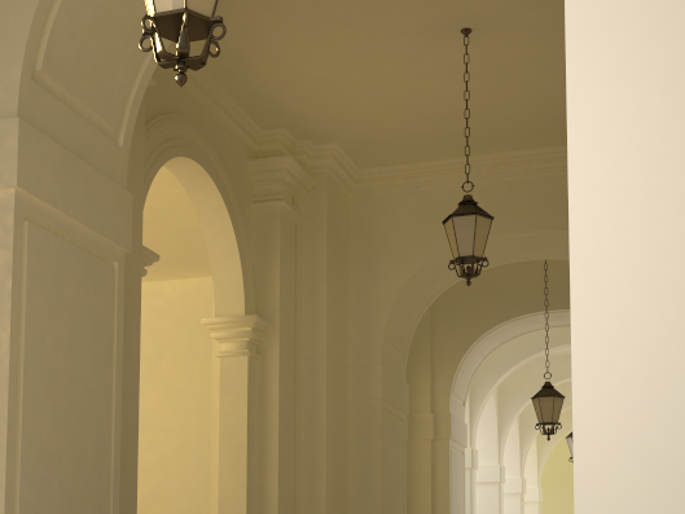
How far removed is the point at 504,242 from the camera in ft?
49.7

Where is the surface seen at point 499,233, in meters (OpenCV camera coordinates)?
(1.98, -0.27, 14.77)

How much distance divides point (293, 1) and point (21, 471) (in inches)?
236

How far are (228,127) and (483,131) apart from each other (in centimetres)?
309

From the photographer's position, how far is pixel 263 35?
38.5 ft

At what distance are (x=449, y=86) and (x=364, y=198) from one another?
287 centimetres

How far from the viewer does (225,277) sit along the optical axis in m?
13.2

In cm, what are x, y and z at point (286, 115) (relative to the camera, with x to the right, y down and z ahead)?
(-66, -160, 1362)

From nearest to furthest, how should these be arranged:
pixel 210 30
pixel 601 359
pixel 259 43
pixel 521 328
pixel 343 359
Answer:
pixel 601 359 → pixel 210 30 → pixel 259 43 → pixel 343 359 → pixel 521 328

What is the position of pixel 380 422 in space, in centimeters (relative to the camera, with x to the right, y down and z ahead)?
(49, 213, 1455)

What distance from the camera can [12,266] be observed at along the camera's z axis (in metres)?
6.67

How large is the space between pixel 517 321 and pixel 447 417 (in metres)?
2.00

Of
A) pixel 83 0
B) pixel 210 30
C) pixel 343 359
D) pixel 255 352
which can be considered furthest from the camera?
pixel 343 359

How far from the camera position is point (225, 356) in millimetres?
13076

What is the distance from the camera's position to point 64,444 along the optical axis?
275 inches

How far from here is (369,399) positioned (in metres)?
14.7

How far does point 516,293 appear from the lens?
62.7ft

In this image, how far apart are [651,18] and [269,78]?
38.2 feet

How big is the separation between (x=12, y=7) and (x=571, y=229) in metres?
6.56

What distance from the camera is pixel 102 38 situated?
7753 millimetres

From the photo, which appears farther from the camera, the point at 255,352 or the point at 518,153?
the point at 518,153

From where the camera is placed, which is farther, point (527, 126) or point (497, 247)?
point (497, 247)

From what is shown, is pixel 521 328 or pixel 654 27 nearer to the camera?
pixel 654 27
